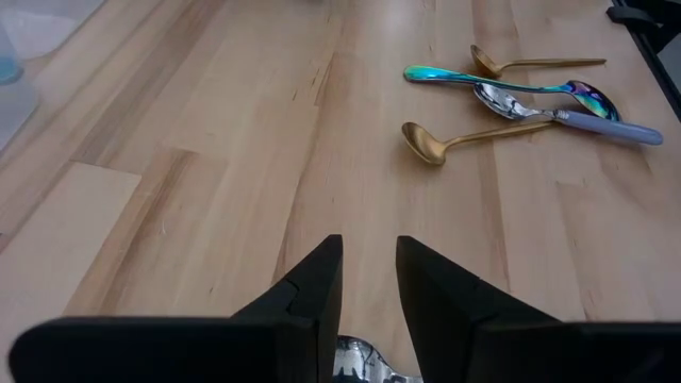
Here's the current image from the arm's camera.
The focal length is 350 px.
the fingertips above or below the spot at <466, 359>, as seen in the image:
above
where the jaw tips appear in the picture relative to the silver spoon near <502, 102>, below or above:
below
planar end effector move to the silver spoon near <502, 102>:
4.7 inches right; 1.2 inches up
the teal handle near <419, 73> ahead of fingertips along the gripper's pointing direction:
8.5 inches
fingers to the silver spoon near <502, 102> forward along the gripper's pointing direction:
7.7 inches
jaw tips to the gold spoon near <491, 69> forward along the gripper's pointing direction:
9.1 inches
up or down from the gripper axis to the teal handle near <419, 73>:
up
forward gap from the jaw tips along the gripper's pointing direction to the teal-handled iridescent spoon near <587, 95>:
8.5 inches
